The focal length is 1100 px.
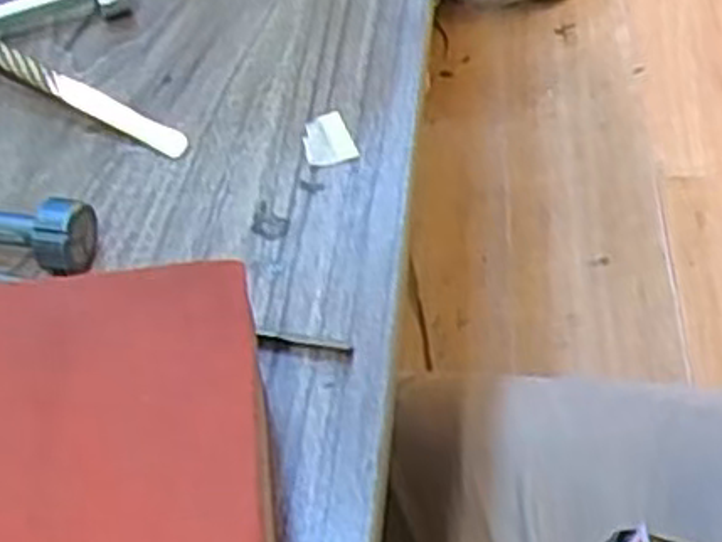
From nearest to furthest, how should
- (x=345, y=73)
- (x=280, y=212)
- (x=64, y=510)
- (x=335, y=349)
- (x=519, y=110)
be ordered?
(x=64, y=510)
(x=335, y=349)
(x=280, y=212)
(x=345, y=73)
(x=519, y=110)

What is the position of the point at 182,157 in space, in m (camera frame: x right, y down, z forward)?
(-0.049, -0.031, 0.301)

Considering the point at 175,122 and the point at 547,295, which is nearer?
the point at 175,122

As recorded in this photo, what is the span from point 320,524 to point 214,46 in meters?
0.167

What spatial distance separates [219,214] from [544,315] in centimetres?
101.9

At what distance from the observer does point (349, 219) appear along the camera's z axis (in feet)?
0.927

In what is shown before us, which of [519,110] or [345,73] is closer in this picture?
[345,73]

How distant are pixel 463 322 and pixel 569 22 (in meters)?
0.640

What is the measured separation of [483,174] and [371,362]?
45.45 inches

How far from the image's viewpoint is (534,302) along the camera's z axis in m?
1.283

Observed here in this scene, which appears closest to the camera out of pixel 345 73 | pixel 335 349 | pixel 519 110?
pixel 335 349

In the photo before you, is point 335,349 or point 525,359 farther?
point 525,359

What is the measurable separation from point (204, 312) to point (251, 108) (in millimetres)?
118

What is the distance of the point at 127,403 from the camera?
0.197 m

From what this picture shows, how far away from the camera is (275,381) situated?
9.76 inches

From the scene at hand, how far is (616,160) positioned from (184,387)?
50.30 inches

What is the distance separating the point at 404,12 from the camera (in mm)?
346

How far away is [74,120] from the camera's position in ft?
1.020

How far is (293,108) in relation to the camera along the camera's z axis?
314mm

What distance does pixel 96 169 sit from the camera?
299 millimetres

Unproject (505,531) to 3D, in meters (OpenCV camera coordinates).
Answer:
(0.054, 0.098, 0.412)

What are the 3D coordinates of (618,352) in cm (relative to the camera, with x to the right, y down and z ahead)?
(29.8, 9.5, 126.4)

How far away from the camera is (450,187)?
4.450 ft
